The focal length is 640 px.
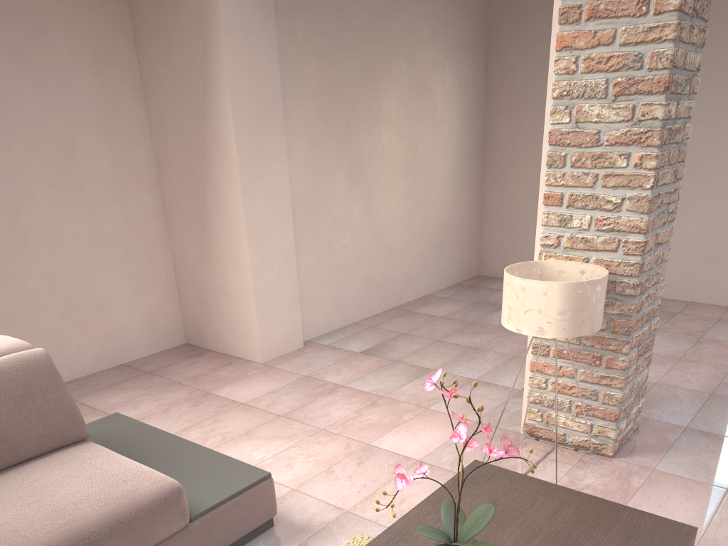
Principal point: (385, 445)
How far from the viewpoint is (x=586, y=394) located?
2811mm

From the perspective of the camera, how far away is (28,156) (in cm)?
340

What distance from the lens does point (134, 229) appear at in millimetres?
3978

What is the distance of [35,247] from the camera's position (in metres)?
3.55

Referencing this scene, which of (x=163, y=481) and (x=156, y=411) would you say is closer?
(x=163, y=481)

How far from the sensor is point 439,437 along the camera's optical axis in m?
3.09

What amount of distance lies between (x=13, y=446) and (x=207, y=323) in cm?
233

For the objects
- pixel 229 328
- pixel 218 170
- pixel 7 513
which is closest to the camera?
pixel 7 513

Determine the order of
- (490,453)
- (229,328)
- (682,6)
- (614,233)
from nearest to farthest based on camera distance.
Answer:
1. (490,453)
2. (682,6)
3. (614,233)
4. (229,328)

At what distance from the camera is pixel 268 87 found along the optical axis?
3.59m

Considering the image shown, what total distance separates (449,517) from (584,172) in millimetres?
1657

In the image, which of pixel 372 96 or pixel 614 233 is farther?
pixel 372 96

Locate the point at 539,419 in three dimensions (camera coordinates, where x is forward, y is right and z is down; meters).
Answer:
(3.00, 0.72, -0.12)

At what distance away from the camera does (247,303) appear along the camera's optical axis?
156 inches

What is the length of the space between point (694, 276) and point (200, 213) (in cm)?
372

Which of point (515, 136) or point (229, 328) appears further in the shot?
point (515, 136)

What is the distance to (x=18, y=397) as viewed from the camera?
2.12 metres

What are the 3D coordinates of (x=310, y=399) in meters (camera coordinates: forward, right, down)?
(3.55, -0.42, -0.25)

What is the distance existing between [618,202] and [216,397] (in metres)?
2.27

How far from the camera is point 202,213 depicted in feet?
12.8

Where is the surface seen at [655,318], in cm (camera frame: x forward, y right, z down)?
(286, 120, -56)

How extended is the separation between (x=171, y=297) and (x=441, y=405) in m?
2.10

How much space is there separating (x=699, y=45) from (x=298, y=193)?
2417 millimetres
